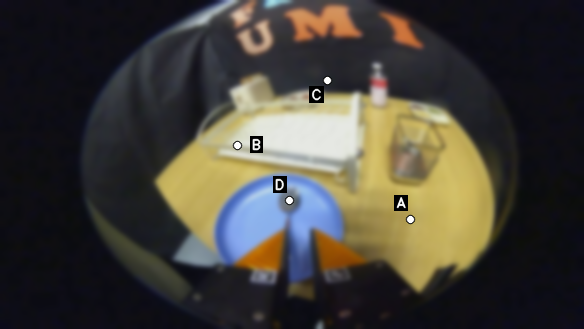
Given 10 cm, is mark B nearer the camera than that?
nope
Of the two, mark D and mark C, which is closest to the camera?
mark D
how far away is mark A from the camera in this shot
15.4 cm
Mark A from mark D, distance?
18.4 cm
